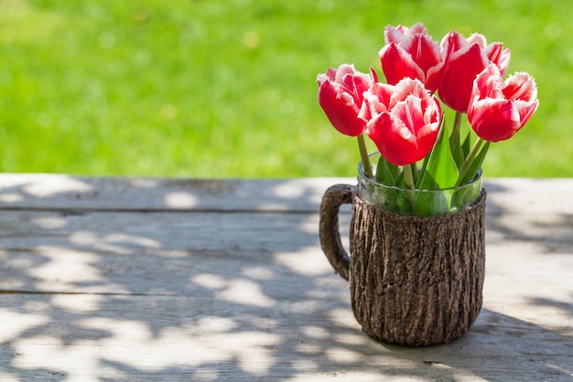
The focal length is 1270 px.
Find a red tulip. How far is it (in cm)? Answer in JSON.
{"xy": [402, 120], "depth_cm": 98.4}
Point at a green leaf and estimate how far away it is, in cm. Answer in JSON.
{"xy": [439, 165], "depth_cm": 103.8}
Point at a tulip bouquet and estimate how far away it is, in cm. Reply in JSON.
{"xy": [421, 109], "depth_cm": 98.7}
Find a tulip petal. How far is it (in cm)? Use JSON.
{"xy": [461, 77], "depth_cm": 104.7}
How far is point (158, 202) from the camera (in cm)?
137.9
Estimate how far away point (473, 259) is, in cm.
107.8
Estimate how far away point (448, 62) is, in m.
1.054
